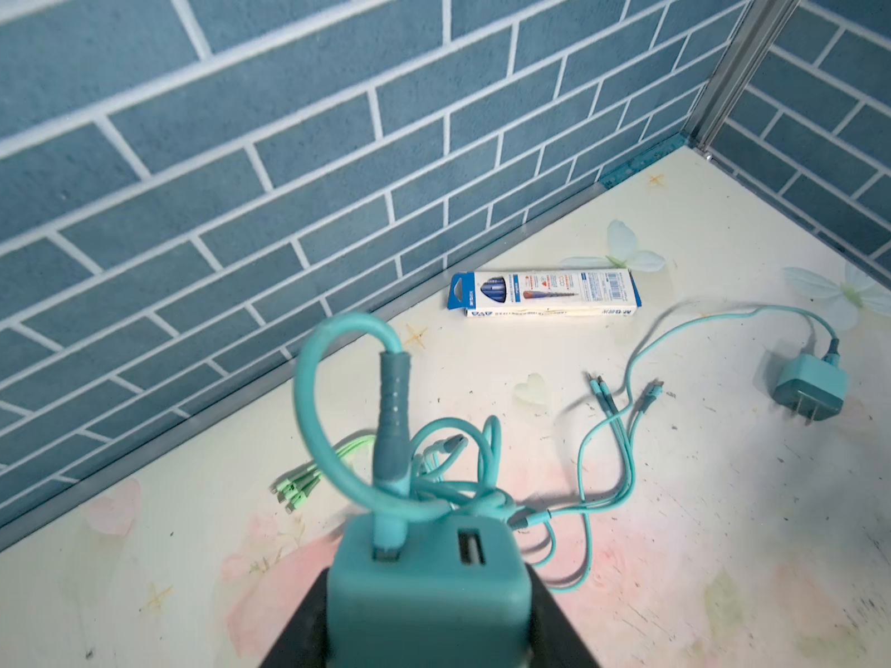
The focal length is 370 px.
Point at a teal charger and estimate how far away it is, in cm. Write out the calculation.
Position in the image: (454, 588)
Edges: (327, 591), (531, 591)
Apparent size = 531 − 327 = 204 px
Physical size ≈ 4.0 cm
Distance from the camera = focal length × physical size / apparent size = 370 × 4.0 / 204 = 7.3 cm
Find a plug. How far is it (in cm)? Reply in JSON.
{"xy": [813, 383], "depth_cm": 34.2}
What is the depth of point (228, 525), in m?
0.351
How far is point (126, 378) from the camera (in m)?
0.333
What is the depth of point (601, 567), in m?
0.317
